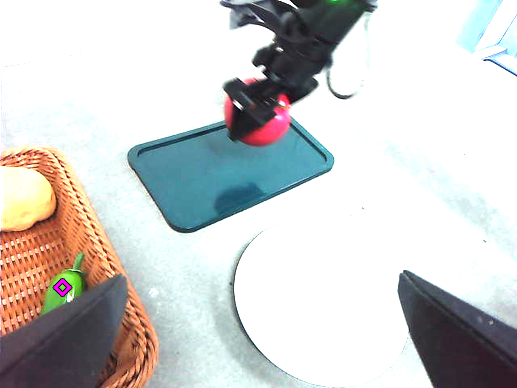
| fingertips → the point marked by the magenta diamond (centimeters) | 27.2 |
